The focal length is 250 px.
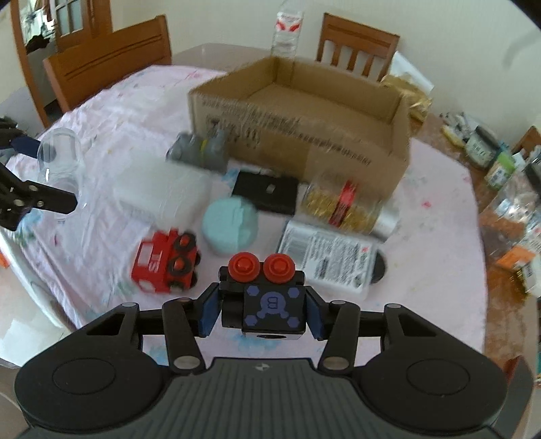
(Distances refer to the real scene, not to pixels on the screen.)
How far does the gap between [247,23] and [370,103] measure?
1.188 meters

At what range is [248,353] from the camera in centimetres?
17.6

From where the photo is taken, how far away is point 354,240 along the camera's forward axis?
20.9 centimetres

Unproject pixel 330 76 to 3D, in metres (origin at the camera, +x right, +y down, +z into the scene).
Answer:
(0.121, -0.277, 0.375)

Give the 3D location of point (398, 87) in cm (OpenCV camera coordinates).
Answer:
(31.1, -33.1, 44.3)

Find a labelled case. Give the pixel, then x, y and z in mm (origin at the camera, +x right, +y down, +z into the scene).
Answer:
[331, 260], at (59, 24, 205)

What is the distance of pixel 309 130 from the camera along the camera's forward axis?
0.226m

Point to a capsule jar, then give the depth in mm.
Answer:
[345,203], 220 mm

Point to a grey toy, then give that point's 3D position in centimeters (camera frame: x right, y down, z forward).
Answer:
(200,152), at (-6.7, -8.6, 25.8)

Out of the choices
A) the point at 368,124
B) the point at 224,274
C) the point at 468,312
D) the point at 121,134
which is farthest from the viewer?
the point at 368,124

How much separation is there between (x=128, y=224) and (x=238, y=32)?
56.91 inches

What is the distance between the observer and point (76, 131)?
1.041ft

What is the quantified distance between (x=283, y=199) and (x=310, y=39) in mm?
1264

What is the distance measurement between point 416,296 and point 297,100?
0.355 meters

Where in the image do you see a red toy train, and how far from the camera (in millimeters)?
(166, 263), 183 millimeters

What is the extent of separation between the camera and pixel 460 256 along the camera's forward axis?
244 millimetres

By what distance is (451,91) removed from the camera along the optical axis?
877mm

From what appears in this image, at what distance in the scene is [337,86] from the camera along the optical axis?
383mm

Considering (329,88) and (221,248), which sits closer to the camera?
(221,248)

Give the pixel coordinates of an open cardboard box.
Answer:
(304, 118)

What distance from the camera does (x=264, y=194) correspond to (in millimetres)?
258

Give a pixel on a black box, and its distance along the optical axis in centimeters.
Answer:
(267, 192), 26.0 centimeters

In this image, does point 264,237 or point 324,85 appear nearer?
point 264,237
